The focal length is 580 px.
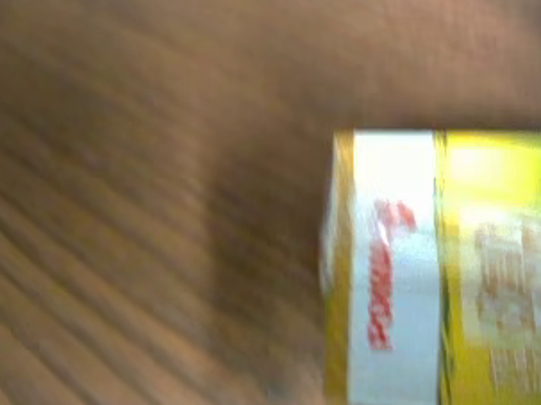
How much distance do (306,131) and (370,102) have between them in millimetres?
20

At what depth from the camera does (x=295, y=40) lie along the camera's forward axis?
0.17 meters

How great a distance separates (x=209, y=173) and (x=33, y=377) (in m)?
0.07

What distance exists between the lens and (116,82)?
18.2cm

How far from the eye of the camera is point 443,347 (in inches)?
4.63

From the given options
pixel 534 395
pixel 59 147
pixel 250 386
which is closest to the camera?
pixel 534 395

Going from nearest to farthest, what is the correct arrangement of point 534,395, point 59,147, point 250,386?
point 534,395, point 250,386, point 59,147

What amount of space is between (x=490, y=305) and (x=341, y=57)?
86 millimetres

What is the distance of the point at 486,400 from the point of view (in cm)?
11.7

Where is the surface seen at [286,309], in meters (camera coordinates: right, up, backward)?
(0.004, -0.028, -0.157)

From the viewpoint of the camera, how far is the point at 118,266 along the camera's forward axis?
0.17 metres

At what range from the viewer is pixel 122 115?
17.9cm

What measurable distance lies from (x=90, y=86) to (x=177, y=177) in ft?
0.15

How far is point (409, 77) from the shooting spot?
16.5 cm

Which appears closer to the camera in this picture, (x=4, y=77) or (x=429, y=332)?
(x=429, y=332)

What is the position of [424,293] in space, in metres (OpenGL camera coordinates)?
(0.031, -0.018, -0.118)

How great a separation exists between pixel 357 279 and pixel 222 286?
0.05 meters

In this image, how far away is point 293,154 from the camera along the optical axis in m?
0.17

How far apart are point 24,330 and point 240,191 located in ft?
0.24

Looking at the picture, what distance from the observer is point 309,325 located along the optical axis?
0.15m

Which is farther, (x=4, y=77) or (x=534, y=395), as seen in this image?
(x=4, y=77)

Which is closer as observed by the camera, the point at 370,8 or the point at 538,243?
the point at 538,243

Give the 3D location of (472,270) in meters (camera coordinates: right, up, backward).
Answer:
(0.040, -0.013, -0.117)
